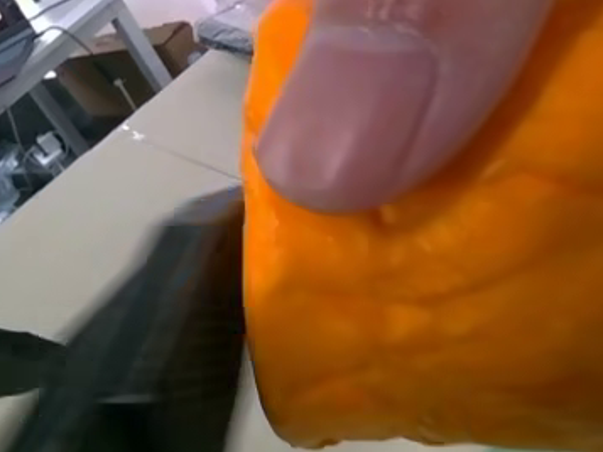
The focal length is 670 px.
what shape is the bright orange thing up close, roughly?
lumpy block with rounded edges
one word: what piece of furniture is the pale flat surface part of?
table
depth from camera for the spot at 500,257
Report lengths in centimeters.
6.6
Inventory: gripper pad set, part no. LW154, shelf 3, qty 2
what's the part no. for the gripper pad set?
LW154
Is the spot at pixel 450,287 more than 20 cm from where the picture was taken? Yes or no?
no
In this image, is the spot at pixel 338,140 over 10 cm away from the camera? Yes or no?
no
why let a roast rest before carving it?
Resting helps the meat hold on to its juices when it's cut.
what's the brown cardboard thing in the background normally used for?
storing or shipping items
